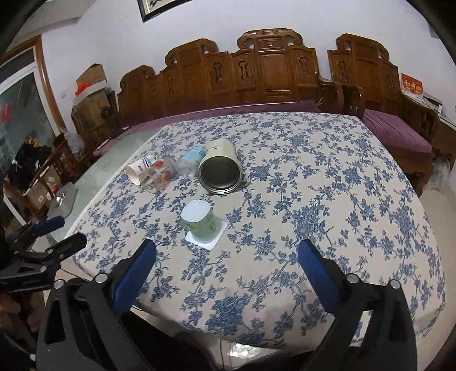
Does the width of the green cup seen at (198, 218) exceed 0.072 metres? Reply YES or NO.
NO
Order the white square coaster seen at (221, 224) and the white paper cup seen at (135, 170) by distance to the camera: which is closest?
white square coaster
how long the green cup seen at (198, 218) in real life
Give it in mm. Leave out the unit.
78
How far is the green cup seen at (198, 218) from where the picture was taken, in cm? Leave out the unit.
26.3
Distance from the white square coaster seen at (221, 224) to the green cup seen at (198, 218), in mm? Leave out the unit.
71
